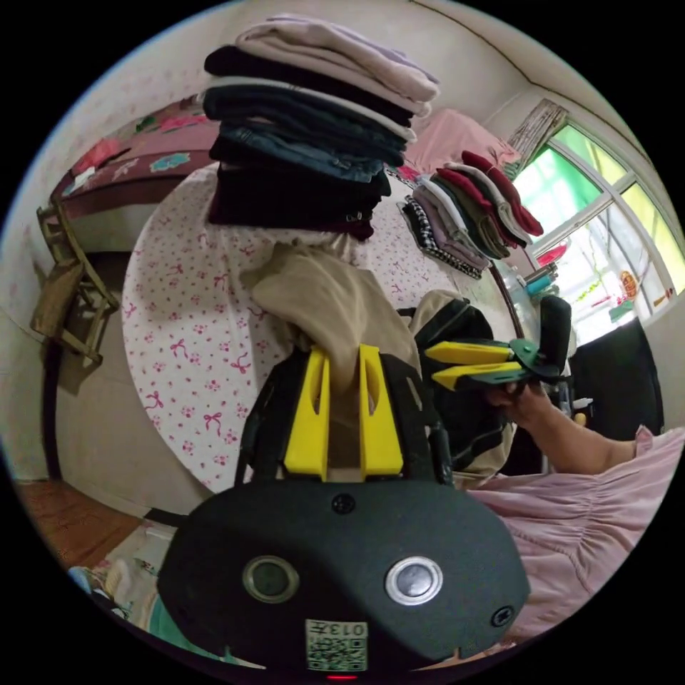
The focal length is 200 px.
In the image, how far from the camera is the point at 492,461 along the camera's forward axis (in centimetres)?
40.5

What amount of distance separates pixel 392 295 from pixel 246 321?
330 mm

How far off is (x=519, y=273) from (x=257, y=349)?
1.628 metres

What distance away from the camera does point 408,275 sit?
525mm

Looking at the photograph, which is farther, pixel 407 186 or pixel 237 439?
pixel 407 186

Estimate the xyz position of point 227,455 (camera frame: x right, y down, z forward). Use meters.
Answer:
(-0.165, 0.154, 0.231)

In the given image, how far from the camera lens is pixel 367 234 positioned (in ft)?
1.585

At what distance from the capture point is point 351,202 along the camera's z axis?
0.395m

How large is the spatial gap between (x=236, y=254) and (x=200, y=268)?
75 millimetres

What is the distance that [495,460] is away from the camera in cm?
40.5

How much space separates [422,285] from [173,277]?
23.66 inches

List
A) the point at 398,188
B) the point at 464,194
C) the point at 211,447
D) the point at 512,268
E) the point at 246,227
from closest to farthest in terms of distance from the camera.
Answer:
1. the point at 211,447
2. the point at 246,227
3. the point at 464,194
4. the point at 398,188
5. the point at 512,268

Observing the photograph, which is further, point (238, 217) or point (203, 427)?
point (238, 217)

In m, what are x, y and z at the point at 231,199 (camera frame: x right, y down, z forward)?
(-0.224, -0.291, 0.296)

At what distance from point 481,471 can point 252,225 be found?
81.4 cm

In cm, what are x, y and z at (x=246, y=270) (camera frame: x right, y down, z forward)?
(-18.4, -14.2, 33.6)

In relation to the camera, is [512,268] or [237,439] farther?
[512,268]

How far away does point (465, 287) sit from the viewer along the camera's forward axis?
668 mm

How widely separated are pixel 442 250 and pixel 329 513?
76.6 cm

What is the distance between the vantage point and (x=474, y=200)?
452mm

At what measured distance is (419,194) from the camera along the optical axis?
0.631 meters

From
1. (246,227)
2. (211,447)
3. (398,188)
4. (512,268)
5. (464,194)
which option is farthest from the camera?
(512,268)

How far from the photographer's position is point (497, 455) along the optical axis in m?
0.408
